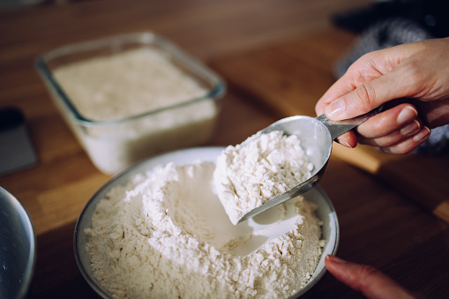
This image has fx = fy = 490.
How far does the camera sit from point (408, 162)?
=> about 49.4 cm
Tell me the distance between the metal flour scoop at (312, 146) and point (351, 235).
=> about 9.3 cm
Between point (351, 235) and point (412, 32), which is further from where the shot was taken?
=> point (412, 32)
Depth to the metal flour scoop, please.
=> about 41.4 cm
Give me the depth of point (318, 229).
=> about 40.1 cm
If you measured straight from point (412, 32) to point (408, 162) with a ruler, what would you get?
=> about 15.3 cm
